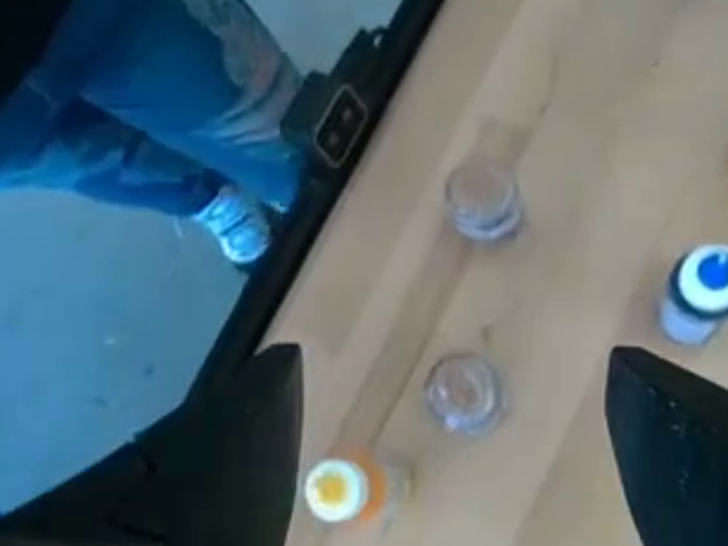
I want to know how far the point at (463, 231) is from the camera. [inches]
Approx. 17.3 inches.
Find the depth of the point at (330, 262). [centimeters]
Approx. 49.3 centimeters.
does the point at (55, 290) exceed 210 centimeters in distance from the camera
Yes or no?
No.
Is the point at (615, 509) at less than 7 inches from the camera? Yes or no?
No.
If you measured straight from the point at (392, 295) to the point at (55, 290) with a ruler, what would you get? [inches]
Approx. 48.2 inches.
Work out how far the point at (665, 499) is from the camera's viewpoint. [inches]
Approx. 3.4 inches.
